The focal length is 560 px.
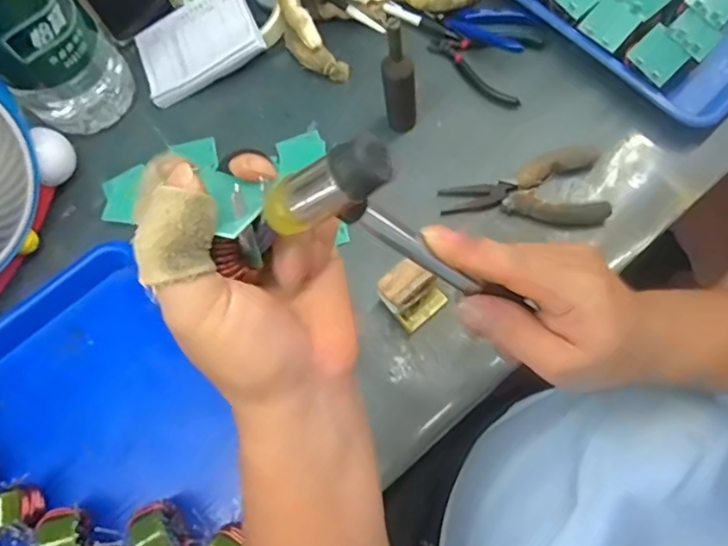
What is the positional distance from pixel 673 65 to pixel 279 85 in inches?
15.80

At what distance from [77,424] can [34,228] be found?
0.194 metres

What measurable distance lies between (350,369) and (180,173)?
0.120m

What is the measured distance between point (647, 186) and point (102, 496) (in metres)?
0.570

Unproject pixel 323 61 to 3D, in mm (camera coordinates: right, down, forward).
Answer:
(-41, -223, 590)

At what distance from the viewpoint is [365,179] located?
0.713 ft

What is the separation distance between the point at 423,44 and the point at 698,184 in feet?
1.050

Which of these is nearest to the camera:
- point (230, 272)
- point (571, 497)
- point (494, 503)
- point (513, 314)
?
point (230, 272)

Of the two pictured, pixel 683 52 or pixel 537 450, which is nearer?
pixel 537 450

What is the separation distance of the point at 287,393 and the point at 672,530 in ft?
0.628

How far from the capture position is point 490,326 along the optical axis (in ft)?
0.984

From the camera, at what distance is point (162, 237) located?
0.742 feet

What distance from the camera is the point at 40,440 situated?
520 millimetres

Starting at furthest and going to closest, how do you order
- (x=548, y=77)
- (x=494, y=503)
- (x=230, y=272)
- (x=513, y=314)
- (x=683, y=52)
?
(x=548, y=77) → (x=683, y=52) → (x=494, y=503) → (x=513, y=314) → (x=230, y=272)

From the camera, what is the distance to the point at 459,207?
1.762ft

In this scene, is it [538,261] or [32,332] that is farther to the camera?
[32,332]

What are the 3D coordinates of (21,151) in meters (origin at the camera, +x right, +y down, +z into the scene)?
(-0.307, -0.110, 0.529)

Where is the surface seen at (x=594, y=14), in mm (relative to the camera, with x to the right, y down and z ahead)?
(232, -259, 537)

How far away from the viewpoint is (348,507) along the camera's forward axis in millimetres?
286

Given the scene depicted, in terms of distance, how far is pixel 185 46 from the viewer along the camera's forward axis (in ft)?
2.004

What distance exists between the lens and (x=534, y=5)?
574mm

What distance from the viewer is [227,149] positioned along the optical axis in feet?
1.972

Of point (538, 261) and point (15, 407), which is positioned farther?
point (15, 407)
